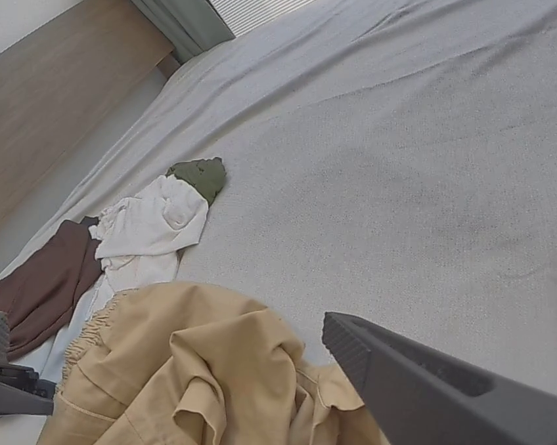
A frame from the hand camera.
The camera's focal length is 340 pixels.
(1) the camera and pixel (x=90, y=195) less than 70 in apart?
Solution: Yes.
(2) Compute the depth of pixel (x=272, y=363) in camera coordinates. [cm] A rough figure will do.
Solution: About 21 cm.
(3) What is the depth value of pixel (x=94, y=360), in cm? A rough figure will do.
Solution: Depth: 24 cm.
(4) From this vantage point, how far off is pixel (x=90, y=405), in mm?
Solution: About 223 mm from the camera.
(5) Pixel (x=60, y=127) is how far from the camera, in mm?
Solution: Pixel (x=60, y=127) sits about 875 mm away.
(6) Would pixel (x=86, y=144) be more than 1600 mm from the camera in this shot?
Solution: No.
